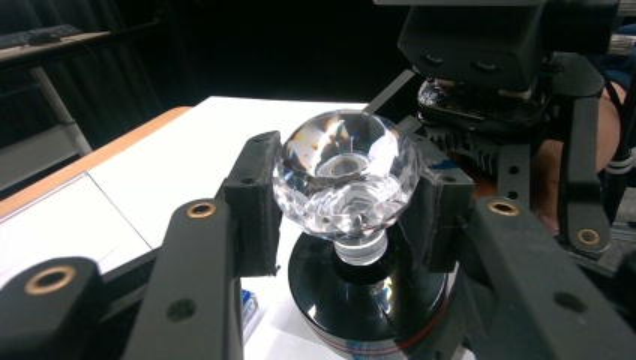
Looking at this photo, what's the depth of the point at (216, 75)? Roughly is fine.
136 cm
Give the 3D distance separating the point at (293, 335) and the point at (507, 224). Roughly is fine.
17 cm
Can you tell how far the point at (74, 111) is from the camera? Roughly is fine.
173 cm
